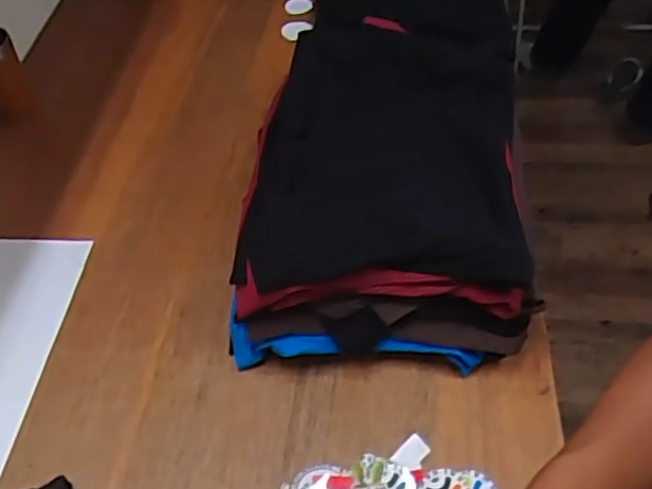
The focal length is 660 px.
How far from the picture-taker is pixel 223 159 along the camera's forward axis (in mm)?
1008

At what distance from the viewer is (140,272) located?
90.4 centimetres

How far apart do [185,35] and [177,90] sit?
0.364 feet

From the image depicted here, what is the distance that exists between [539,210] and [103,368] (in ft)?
4.766

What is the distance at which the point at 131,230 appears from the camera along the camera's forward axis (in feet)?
3.099

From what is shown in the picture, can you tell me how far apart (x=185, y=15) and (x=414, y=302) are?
785 mm

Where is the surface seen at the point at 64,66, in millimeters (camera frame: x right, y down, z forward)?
(-455, -311, 1139)

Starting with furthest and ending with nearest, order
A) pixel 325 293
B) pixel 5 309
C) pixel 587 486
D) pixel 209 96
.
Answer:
1. pixel 209 96
2. pixel 5 309
3. pixel 325 293
4. pixel 587 486

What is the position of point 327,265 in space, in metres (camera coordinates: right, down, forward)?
(0.002, 0.021, 0.730)

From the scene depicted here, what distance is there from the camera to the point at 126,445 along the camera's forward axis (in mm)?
768

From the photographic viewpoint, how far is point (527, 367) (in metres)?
0.791

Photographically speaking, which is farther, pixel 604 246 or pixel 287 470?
pixel 604 246

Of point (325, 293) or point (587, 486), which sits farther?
point (325, 293)

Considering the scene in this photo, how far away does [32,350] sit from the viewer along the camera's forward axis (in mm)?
936

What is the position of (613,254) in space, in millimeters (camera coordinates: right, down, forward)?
(795, 25, 1837)

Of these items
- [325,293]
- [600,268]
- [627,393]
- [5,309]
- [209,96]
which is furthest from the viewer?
[600,268]

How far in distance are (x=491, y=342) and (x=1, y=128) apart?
856 mm

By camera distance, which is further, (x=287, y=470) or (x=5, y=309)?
(x=5, y=309)

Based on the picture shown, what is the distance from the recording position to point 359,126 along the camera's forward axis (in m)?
0.964

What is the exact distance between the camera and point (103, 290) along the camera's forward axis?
0.884m

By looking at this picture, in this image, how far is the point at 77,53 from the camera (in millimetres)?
1149

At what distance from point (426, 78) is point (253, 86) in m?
0.316

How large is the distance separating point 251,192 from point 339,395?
11.63 inches
